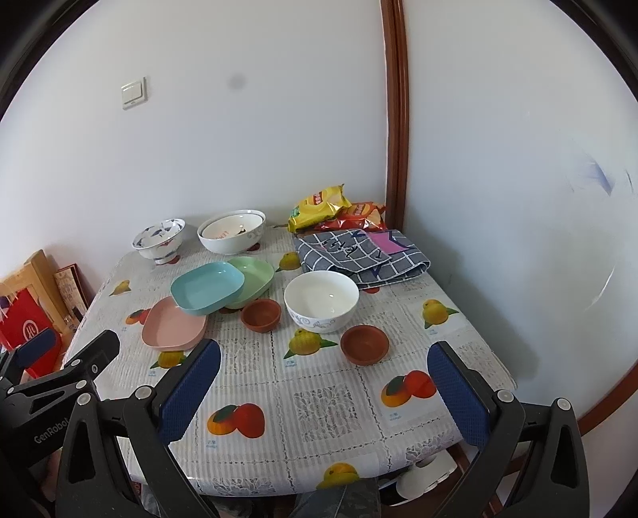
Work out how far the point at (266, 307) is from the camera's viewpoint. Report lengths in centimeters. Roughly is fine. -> Approx. 43 cm.
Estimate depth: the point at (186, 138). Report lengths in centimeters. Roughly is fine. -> Approx. 56 cm.
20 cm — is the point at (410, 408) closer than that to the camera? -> No.
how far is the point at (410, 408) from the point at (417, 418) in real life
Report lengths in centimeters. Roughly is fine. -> Approx. 2 cm.
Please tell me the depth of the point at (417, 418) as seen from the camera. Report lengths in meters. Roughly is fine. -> Approx. 0.27 m.
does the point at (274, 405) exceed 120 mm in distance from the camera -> Yes.
